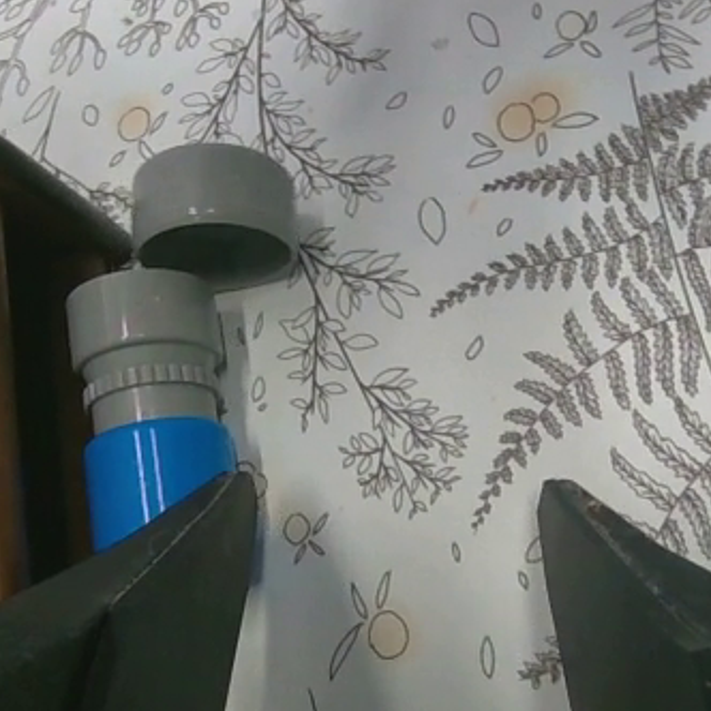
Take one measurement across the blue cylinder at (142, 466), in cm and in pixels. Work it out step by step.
True size ≈ 2.7 cm
Edges: (88, 501), (216, 420)
Apparent size = √((216 − 88)² + (501 − 420)²) = 151 px
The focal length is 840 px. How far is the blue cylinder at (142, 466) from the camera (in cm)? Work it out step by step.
Depth = focal length × true size / apparent size = 840 × 2.7 / 151 = 15.0 cm
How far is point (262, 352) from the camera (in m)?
0.178
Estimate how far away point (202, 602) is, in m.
0.114
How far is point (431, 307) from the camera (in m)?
0.170
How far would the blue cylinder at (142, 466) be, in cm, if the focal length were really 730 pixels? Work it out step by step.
Depth = focal length × true size / apparent size = 730 × 2.7 / 151 = 13.1 cm
